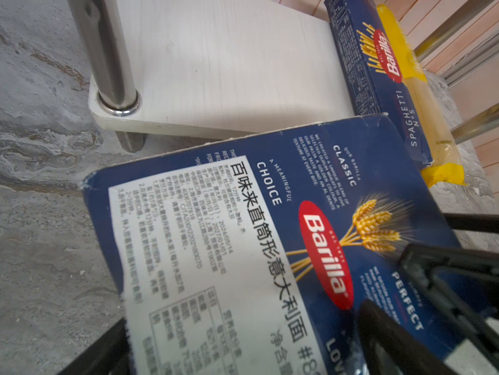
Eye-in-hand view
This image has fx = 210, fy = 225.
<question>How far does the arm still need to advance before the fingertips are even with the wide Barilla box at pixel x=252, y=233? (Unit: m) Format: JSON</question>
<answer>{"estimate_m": 0.016}</answer>
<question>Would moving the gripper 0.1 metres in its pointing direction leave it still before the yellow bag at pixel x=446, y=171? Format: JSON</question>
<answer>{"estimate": true}</answer>
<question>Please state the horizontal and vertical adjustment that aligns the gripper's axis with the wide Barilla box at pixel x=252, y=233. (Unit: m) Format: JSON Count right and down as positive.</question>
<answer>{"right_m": 0.000, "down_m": -0.030}</answer>
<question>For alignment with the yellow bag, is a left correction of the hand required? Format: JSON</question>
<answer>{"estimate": false}</answer>
